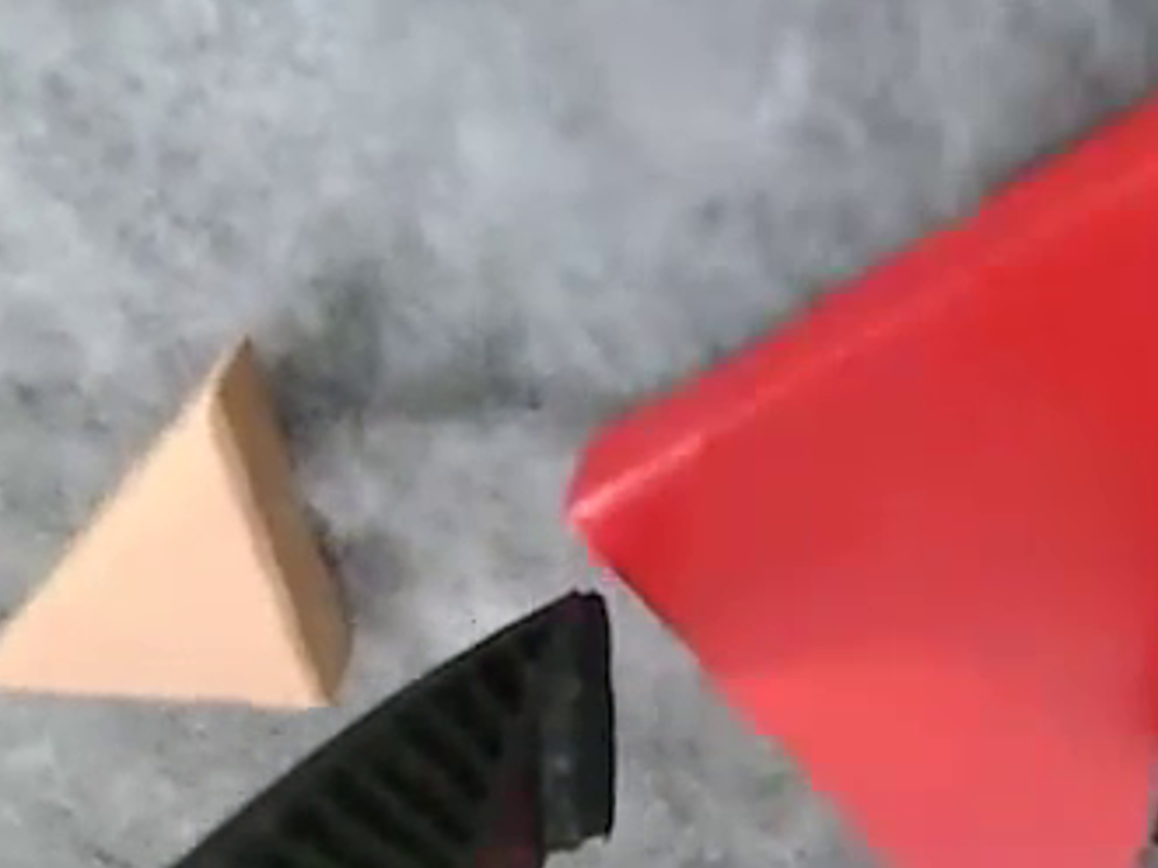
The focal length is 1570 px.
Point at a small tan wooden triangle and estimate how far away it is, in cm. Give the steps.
Pixel: (197, 593)
Opposite edges: (102, 505), (329, 692)
Span in the image = sqrt((329 - 102)**2 + (692 - 505)**2) = 294 px
Real span ~ 2.5 cm
Depth = focal length * real span / span in the image = 1570 * 2.5 / 294 = 13.4 cm
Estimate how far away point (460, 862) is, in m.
0.099
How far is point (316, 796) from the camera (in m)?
0.102
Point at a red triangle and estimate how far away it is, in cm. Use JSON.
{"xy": [953, 523], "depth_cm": 11.2}
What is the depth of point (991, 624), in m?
0.116
